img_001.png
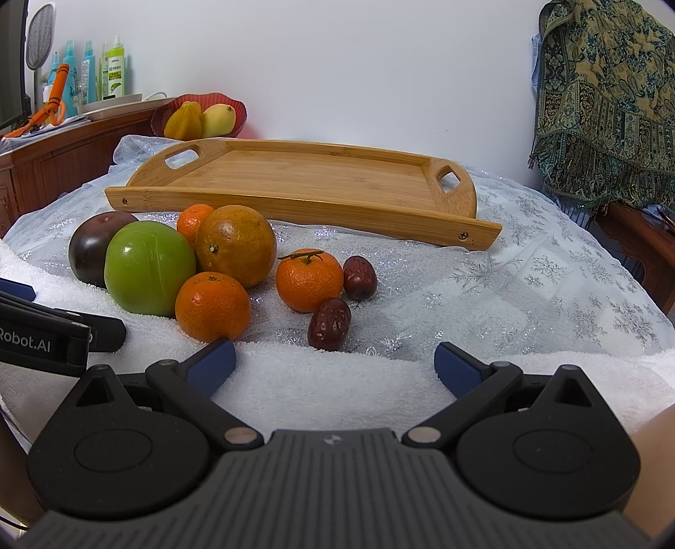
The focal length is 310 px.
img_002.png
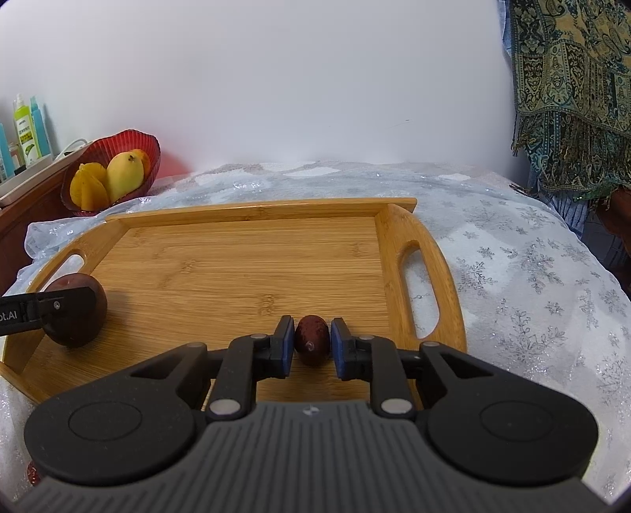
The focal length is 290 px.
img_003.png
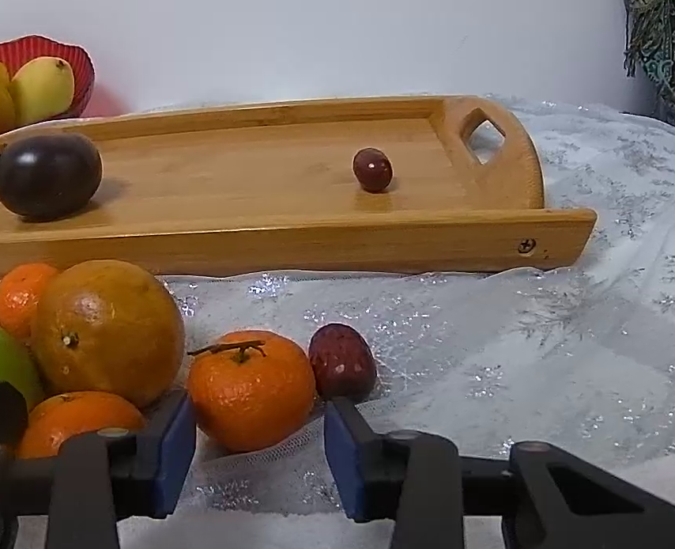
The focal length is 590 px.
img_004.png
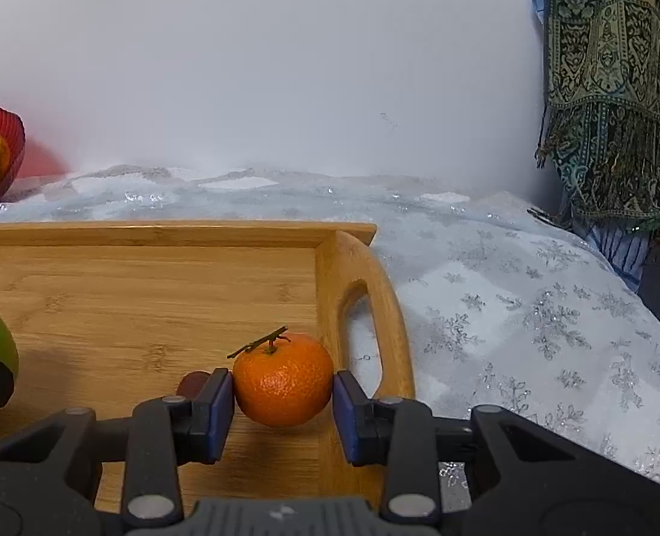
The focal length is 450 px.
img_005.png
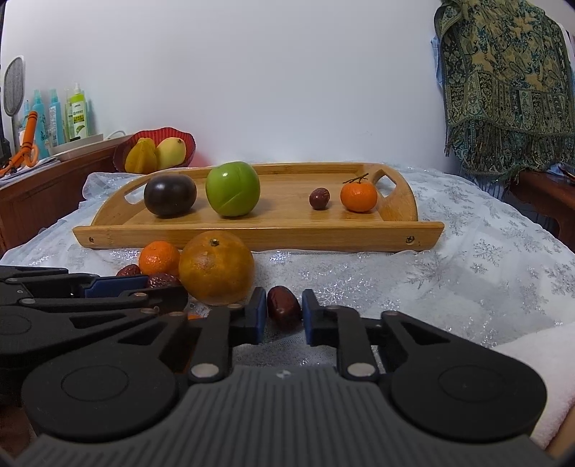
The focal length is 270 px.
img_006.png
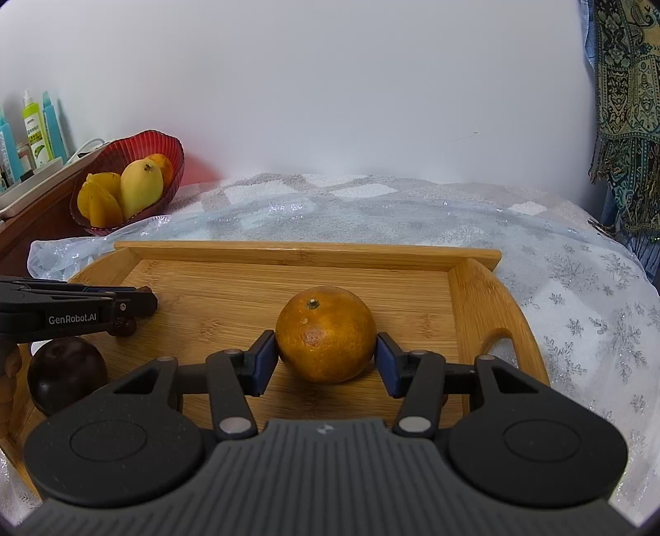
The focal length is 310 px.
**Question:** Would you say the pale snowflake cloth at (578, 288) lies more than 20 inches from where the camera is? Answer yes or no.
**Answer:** No.

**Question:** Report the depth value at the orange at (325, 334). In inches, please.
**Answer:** 4.9 inches.

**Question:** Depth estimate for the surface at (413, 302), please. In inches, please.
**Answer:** 8.2 inches.

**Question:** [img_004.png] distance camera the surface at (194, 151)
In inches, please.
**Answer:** 23.3 inches.

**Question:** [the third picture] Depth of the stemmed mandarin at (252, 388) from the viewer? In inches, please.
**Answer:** 5.9 inches.

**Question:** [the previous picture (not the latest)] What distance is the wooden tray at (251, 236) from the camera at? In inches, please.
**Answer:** 8.7 inches.

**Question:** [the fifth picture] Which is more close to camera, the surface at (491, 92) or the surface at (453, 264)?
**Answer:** The surface at (453, 264).

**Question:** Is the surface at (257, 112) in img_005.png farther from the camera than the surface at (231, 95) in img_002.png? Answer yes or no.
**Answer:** Yes.

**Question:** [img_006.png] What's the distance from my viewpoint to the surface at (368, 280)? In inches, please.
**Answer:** 9.1 inches.

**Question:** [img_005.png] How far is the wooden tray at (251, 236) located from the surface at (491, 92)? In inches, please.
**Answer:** 27.9 inches.

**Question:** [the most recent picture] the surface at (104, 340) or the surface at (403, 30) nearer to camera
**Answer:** The surface at (104, 340).

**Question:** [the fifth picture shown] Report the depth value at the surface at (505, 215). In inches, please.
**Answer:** 11.7 inches.

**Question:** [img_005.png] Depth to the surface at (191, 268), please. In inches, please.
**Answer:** 6.2 inches.

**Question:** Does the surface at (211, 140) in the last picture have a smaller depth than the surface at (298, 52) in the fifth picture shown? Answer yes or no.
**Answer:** Yes.

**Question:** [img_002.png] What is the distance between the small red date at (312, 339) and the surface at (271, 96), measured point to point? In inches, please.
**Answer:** 19.9 inches.

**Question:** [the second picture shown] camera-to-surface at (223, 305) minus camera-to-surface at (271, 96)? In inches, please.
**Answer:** -11.7 inches.

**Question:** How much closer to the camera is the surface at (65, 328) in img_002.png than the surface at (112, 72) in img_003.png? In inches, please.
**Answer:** 23.1 inches.

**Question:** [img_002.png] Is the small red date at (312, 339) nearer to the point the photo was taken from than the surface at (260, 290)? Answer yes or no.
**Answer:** Yes.

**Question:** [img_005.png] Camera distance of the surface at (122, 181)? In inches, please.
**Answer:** 18.6 inches.

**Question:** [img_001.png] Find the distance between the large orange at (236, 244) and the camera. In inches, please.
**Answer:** 7.0 inches.

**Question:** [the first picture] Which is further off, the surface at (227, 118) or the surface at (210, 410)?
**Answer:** The surface at (227, 118).

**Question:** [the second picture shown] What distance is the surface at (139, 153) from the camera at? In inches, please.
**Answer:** 17.3 inches.

